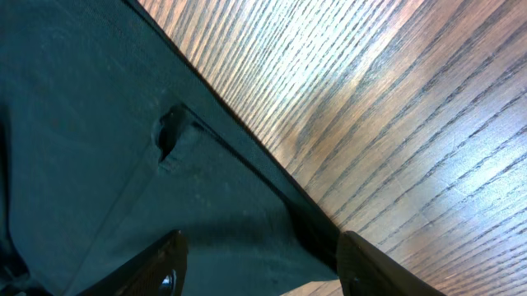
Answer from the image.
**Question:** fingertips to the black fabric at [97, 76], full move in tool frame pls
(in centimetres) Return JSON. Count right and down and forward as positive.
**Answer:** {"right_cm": -11.8, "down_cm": -3.8, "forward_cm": 12.1}

